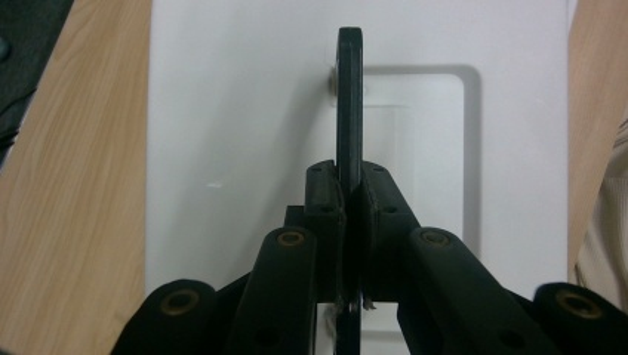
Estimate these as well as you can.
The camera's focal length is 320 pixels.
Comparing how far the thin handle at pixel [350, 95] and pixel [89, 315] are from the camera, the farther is pixel [89, 315].
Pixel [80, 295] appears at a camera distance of 34.5 cm.
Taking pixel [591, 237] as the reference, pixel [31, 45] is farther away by 76.4 cm.
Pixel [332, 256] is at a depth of 8.0 cm.
